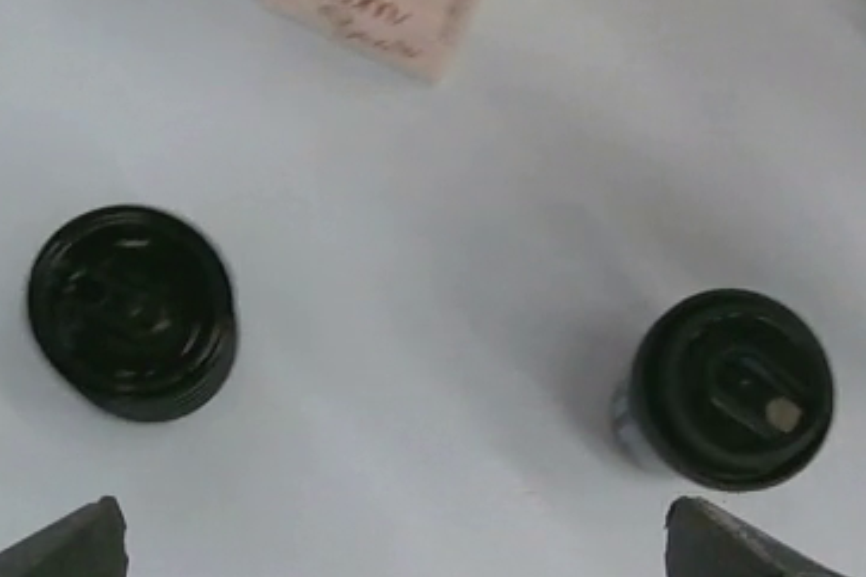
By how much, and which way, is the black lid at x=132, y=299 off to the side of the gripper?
Maybe 11.7 cm left.
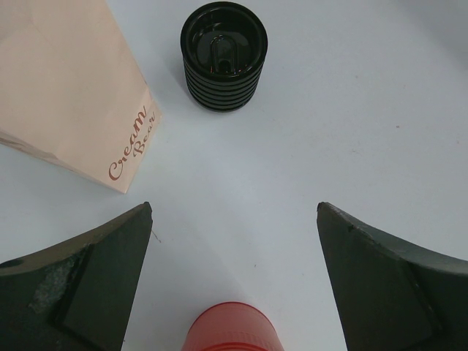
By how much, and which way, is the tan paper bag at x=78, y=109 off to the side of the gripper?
Maybe 11.4 cm left.
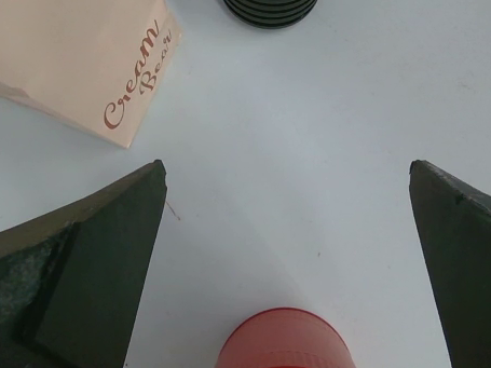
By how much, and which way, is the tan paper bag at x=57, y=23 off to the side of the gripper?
Maybe 11.4 cm left.
